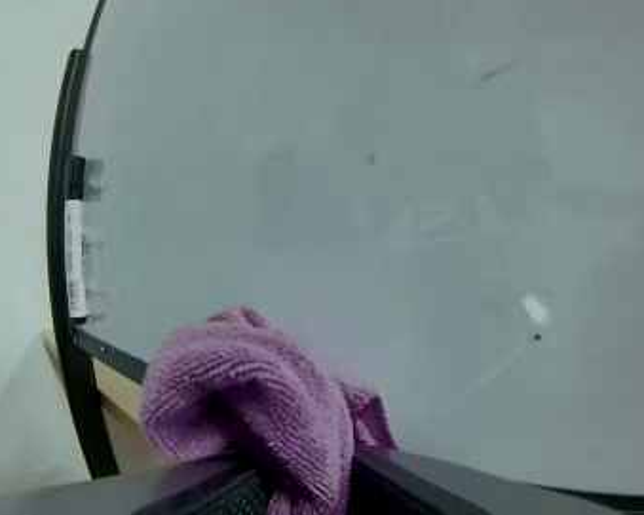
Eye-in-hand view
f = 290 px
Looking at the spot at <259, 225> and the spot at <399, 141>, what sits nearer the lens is the spot at <399, 141>.
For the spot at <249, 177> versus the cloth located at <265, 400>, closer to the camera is the cloth located at <265, 400>.
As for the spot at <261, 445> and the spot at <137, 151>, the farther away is the spot at <137, 151>.
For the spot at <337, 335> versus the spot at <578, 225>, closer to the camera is the spot at <578, 225>.
